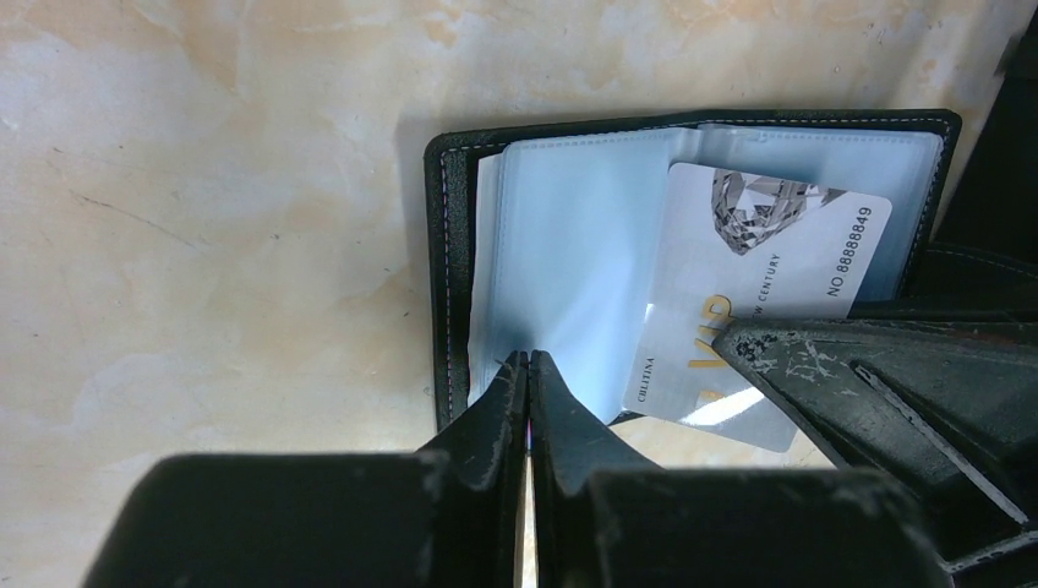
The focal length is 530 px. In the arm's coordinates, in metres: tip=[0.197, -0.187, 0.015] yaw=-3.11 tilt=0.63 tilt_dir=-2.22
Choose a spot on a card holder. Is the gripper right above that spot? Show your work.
Card holder: at (455, 150)
Spot straight below the gripper: (517, 352)
Offset right in the picture ≈ -0.019 m
Offset up in the picture ≈ 0.060 m
Picture right, in the arm's axes = (cos(yaw), sin(yaw)) = (cos(-3.11), sin(-3.11)) = (-1.000, -0.032)
Picture up, in the arm's axes = (-sin(yaw), cos(yaw)) = (0.032, -1.000)
Move = offset right × picture right + offset up × picture up = -0.019 × (-1.000, -0.032) + 0.060 × (0.032, -1.000) = (0.021, -0.059) m
New position = tip + move = (0.197, -0.187) + (0.021, -0.059) = (0.218, -0.246) m
Distance to move = √(0.021² + (-0.059)²) = 0.063 m
Lined up (within 0.02 m)? 0.063 ≥ 0.02, so no
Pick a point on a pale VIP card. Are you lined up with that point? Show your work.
Pale VIP card: at (769, 239)
Spot straight below the gripper: (517, 352)
Offset right in the picture ≈ 0.064 m
Offset up in the picture ≈ 0.034 m
Picture right, in the arm's axes = (cos(yaw), sin(yaw)) = (cos(-3.11), sin(-3.11)) = (-1.000, -0.032)
Picture up, in the arm's axes = (-sin(yaw), cos(yaw)) = (0.032, -1.000)
Move = offset right × picture right + offset up × picture up = 0.064 × (-1.000, -0.032) + 0.034 × (0.032, -1.000) = (-0.063, -0.036) m
New position = tip + move = (0.197, -0.187) + (-0.063, -0.036) = (0.134, -0.223) m
Distance to move = √((-0.063)² + (-0.036)²) = 0.073 m
Lined up (within 0.02 m)? 0.073 ≥ 0.02, so no
